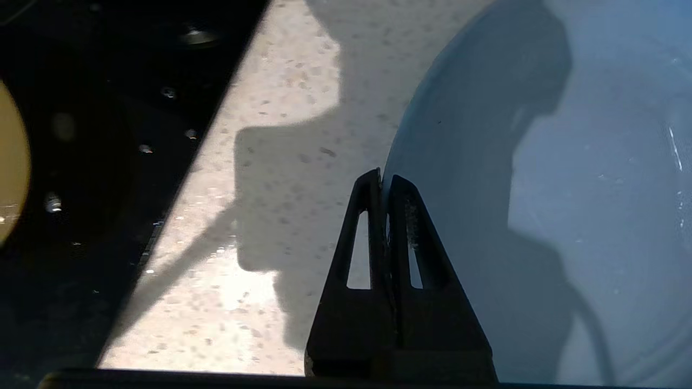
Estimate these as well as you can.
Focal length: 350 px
straight-line distance the plate at pixel [540, 161] to the point at [599, 135] (inches): 1.1
camera depth of the plate at pixel [540, 161] (inches): 6.1
range to the point at [521, 333] (inches): 6.4
